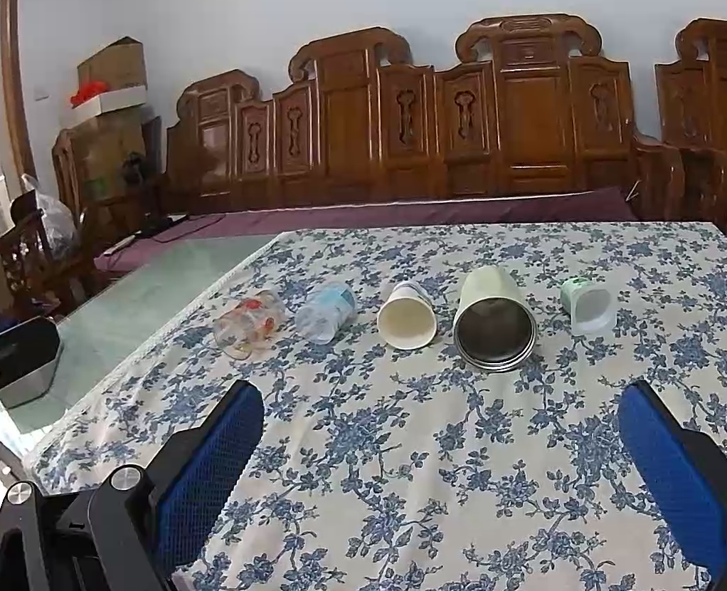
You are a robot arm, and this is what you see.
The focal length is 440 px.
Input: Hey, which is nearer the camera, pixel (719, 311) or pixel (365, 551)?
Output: It looks like pixel (365, 551) is nearer.
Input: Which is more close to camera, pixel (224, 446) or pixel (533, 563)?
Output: It looks like pixel (224, 446) is nearer.
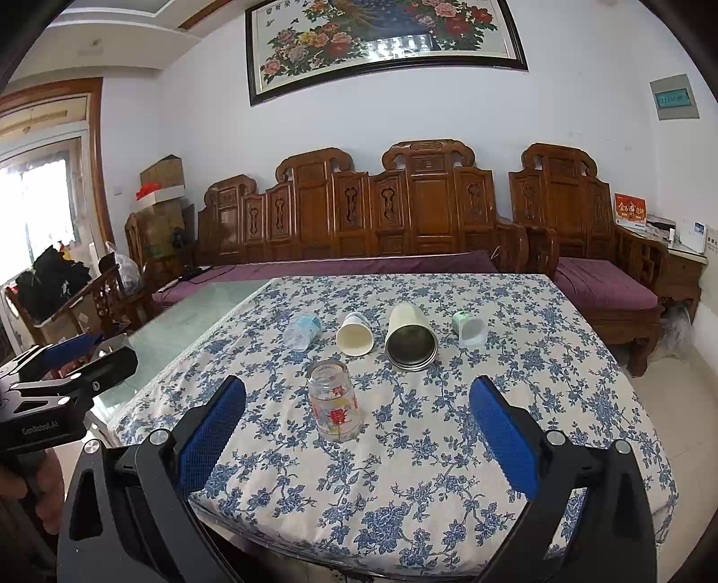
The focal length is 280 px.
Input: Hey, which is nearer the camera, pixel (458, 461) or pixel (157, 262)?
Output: It looks like pixel (458, 461) is nearer.
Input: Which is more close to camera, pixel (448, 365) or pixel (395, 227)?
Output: It looks like pixel (448, 365) is nearer.
